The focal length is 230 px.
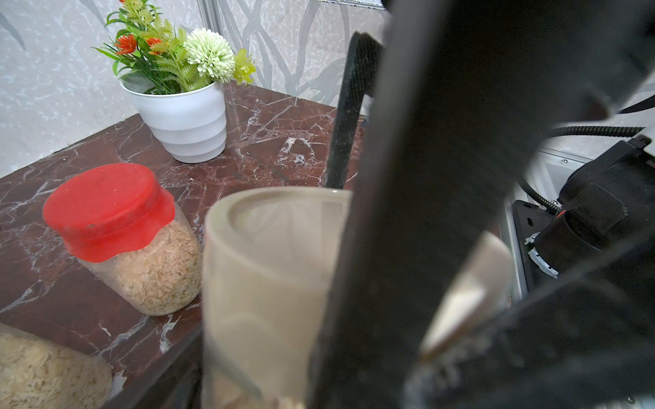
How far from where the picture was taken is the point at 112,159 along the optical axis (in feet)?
1.264

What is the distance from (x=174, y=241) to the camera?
0.192m

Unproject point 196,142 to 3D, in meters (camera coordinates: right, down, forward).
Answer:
(-0.202, -0.089, 0.358)

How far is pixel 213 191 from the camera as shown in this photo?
353mm

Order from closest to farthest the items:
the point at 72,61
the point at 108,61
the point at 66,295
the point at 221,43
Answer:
1. the point at 66,295
2. the point at 221,43
3. the point at 72,61
4. the point at 108,61

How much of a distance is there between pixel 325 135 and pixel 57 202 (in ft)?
1.304

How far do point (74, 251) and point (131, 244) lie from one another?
0.034 m

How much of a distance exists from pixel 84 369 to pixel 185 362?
193 millimetres

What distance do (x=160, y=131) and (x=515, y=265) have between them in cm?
52.2

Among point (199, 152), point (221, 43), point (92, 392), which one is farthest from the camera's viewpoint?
point (199, 152)

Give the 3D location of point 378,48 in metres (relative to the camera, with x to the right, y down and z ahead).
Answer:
(0.022, -0.061, 0.097)

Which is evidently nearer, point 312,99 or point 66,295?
point 66,295

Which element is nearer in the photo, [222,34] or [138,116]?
[138,116]

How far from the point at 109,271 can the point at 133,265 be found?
0.015m

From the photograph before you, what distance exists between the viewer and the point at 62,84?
1.301 feet

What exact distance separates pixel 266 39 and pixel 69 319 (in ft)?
2.065

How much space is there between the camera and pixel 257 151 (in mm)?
430

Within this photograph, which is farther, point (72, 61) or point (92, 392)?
point (72, 61)

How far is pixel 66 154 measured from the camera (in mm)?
383

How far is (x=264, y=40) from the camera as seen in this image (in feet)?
1.949

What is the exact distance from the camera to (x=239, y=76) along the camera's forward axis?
1.245ft

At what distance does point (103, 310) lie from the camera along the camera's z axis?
0.233m

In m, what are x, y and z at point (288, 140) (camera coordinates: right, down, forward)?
(-0.075, -0.118, 0.460)
